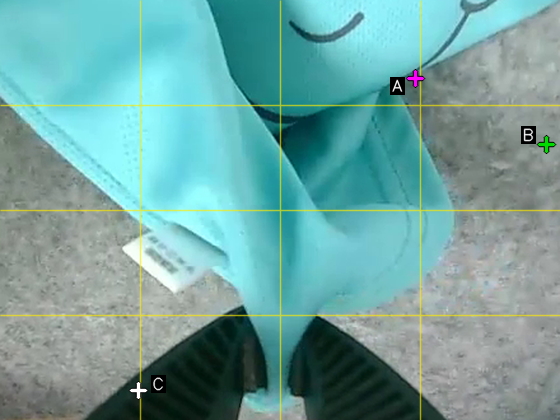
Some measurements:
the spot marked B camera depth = 18.9 centimetres
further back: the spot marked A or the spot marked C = the spot marked A
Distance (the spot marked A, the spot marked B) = 5.1 centimetres
